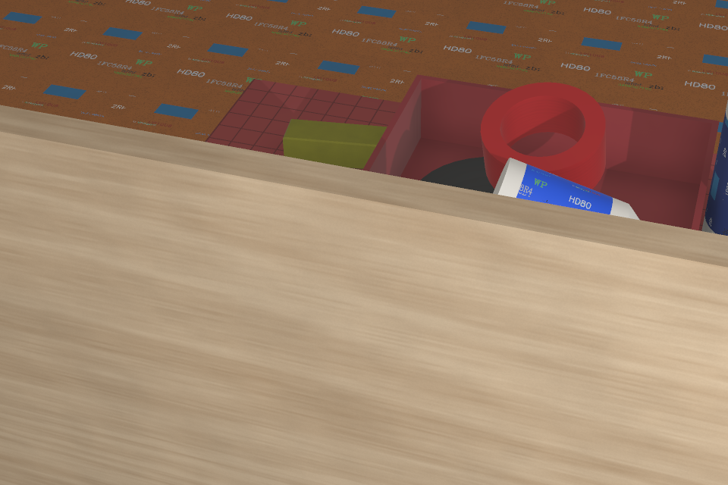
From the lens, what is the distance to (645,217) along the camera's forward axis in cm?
113.8

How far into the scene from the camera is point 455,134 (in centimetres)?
123.6

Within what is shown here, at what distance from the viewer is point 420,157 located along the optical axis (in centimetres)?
122.4

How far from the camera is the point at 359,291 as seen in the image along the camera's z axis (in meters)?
0.539

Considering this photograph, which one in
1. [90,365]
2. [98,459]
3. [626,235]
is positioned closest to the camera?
[626,235]

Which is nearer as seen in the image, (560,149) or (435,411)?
(435,411)

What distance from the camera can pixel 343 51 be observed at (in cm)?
325.7

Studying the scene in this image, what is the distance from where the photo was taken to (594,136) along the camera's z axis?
105.3cm

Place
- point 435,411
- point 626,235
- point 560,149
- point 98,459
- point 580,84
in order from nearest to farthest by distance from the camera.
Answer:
point 626,235 < point 435,411 < point 98,459 < point 560,149 < point 580,84

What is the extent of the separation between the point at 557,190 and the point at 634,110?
0.203 meters

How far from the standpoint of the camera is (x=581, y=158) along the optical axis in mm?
1040

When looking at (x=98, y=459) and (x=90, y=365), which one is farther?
(x=98, y=459)

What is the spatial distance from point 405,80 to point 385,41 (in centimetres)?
21.6

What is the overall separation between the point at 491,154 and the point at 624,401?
554mm

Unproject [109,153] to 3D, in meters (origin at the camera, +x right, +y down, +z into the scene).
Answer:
(-0.115, -0.040, 0.537)

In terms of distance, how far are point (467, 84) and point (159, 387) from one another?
0.648 meters

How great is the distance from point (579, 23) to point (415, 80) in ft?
7.410

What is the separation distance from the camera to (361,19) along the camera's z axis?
3.395m

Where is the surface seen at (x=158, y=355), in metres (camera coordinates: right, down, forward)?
(-0.106, 0.058, 0.614)

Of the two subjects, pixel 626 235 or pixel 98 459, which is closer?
pixel 626 235

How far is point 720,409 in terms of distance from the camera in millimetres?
512

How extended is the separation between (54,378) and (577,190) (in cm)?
50.7

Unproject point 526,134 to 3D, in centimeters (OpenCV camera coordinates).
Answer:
(15.4, -10.3, 113.1)
